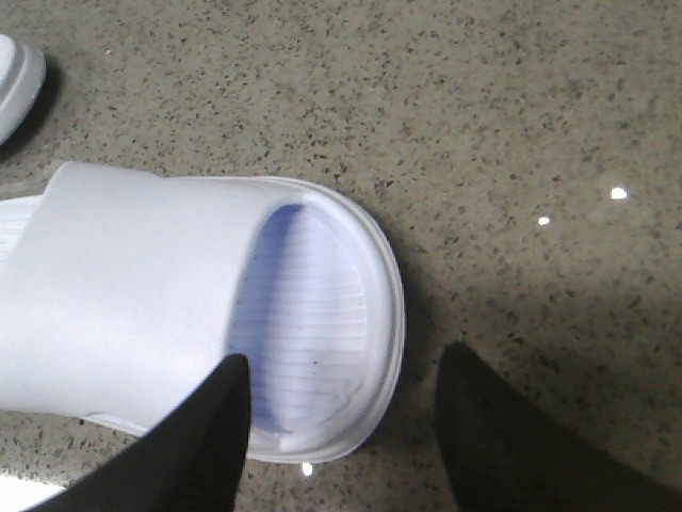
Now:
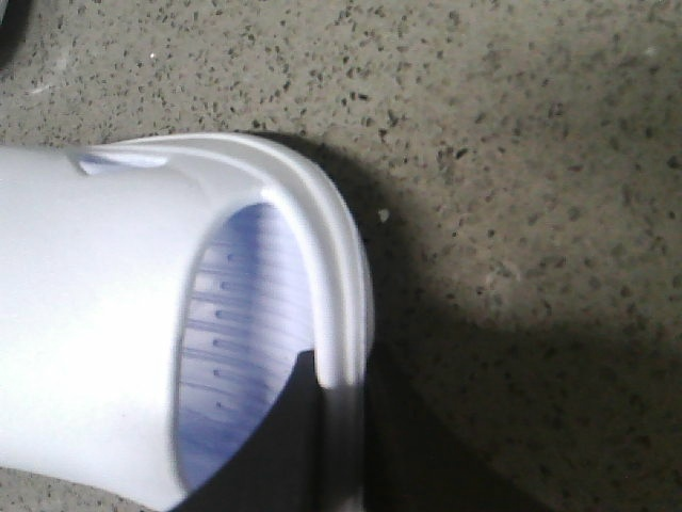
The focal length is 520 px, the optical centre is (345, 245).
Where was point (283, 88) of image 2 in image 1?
[264, 155]
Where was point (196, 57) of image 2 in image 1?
[195, 140]
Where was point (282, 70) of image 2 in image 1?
[264, 145]
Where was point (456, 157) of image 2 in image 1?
[386, 186]
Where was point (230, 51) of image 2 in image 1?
[224, 136]
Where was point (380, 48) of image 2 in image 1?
[334, 129]
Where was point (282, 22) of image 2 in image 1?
[265, 117]
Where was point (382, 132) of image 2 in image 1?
[336, 176]
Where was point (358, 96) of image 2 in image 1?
[319, 156]
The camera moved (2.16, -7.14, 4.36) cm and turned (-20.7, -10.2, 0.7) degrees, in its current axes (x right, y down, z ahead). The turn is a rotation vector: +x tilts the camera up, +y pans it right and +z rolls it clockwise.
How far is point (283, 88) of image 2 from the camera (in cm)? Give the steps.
Same point in image 1: (264, 155)
Lens distortion: small
Without the rotation = (264, 155) rotated by (20.7, 10.2, -0.7) degrees = (351, -59)
Disparity in y = -59 - 88 = -147 px
Pixels from centre = -59 - 245 = -304 px
Depth = (focal length × move down - pixels from centre × move ahead) / disparity = (520 × (-7.14) - (-304) × 4.36) / (-147) = (-3712.8 - (-1325.44)) / (-147) = -2387.36 / (-147) = 16.2 cm
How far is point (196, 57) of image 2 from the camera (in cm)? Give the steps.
Same point in image 1: (195, 140)
Lens distortion: small
Without the rotation = (195, 140) rotated by (20.7, 10.2, -0.7) degrees = (275, -71)
Disparity in y = -71 - 57 = -128 px
Pixels from centre = -71 - 245 = -316 px
Depth = (focal length × move down - pixels from centre × move ahead) / disparity = (520 × (-7.14) - (-316) × 4.36) / (-128) = (-3712.8 - (-1377.76)) / (-128) = -2335.04 / (-128) = 18.2 cm
